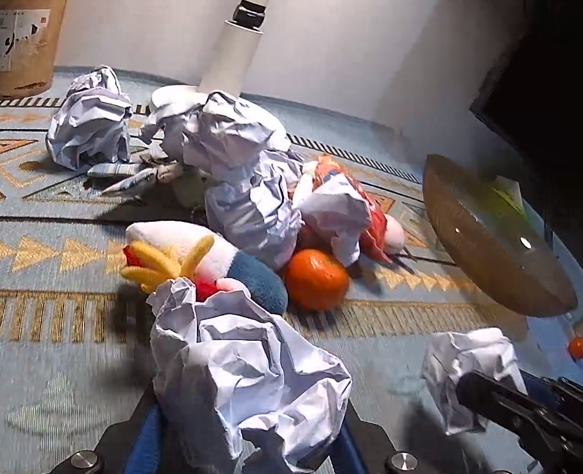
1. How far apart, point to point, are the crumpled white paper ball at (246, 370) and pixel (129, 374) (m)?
0.082
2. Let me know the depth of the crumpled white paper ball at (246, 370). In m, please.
0.088
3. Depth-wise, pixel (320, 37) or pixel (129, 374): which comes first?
pixel (129, 374)
